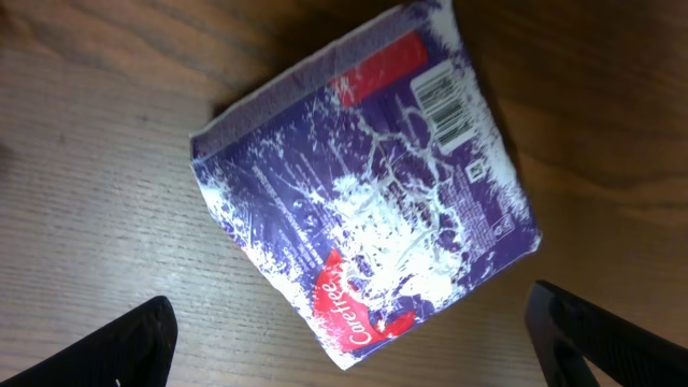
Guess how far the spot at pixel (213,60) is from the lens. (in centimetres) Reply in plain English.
The spot at pixel (213,60) is at a depth of 16.4 cm.
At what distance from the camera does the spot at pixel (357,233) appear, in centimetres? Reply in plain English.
The z-distance from the camera to the spot at pixel (357,233) is 14.1 cm.
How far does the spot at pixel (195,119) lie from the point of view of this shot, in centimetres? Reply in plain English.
The camera sees the spot at pixel (195,119) at a depth of 17.1 cm.
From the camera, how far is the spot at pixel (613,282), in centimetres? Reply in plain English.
The z-distance from the camera to the spot at pixel (613,282) is 26.0 cm.
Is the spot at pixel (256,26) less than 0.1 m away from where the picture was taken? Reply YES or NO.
NO
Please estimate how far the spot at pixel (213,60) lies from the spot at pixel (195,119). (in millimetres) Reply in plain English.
Taking depth into account, the spot at pixel (213,60) and the spot at pixel (195,119) are 30 mm apart.
